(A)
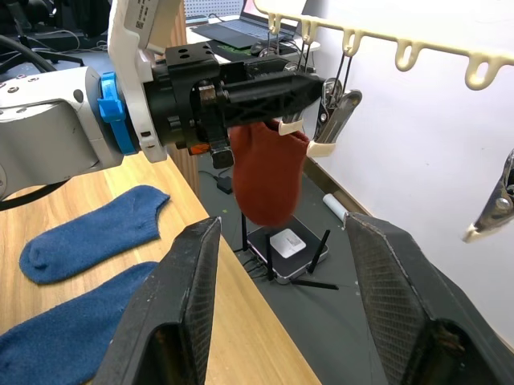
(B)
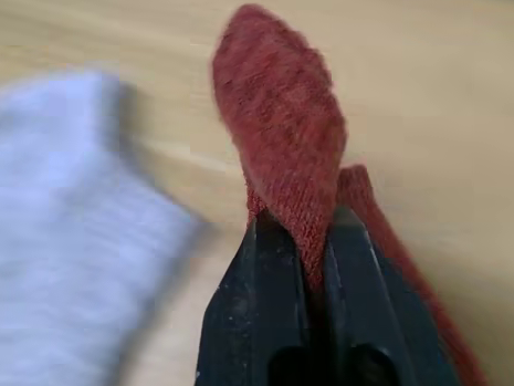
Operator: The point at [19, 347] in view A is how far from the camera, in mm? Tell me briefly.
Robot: The camera is 275 millimeters from the point at [19, 347] in view A.
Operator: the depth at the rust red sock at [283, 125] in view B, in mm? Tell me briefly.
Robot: Close to 84 millimeters.
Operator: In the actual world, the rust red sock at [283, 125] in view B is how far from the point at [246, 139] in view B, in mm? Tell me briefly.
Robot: My estimate is 10 millimeters.
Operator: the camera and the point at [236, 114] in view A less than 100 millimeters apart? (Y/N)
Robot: N.
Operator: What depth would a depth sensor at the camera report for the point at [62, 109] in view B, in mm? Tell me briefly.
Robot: It's roughly 144 millimeters from the lens.
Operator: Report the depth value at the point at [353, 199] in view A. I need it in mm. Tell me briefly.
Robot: Around 1259 millimeters.
